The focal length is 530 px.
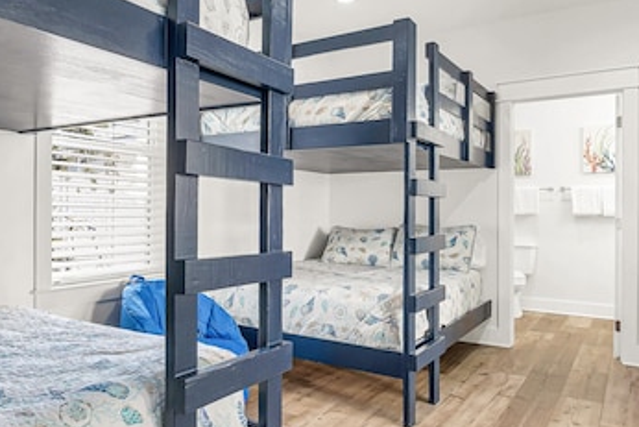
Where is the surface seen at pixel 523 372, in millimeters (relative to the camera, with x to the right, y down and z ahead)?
(1304, 1030, 3560)

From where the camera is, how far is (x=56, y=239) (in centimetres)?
259

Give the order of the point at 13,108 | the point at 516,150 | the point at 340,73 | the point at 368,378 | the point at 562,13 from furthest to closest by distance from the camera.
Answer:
the point at 516,150
the point at 340,73
the point at 562,13
the point at 368,378
the point at 13,108

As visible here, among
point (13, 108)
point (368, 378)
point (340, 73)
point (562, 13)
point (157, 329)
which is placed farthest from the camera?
point (340, 73)

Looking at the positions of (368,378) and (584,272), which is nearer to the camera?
(368,378)

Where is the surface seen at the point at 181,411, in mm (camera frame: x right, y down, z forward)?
(-314, 445, 1166)

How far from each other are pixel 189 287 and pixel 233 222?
2.55 m

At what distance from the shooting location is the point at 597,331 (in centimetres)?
475

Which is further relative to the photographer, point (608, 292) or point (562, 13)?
point (608, 292)

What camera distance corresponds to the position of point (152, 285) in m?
2.71

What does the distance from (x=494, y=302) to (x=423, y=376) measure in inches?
45.7

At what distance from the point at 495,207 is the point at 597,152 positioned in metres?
1.85

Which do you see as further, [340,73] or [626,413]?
[340,73]

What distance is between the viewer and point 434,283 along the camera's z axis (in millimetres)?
2943

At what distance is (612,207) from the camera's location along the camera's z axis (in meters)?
5.34

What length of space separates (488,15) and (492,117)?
753mm

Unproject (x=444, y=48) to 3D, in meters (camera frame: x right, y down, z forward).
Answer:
(0.99, -1.33, 4.37)

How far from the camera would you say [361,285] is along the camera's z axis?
10.3ft

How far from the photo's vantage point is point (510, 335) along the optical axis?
13.8 feet

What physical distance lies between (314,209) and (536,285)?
8.58 ft

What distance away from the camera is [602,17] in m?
3.85

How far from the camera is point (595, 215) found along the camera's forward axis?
5419 millimetres

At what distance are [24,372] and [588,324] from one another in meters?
4.98
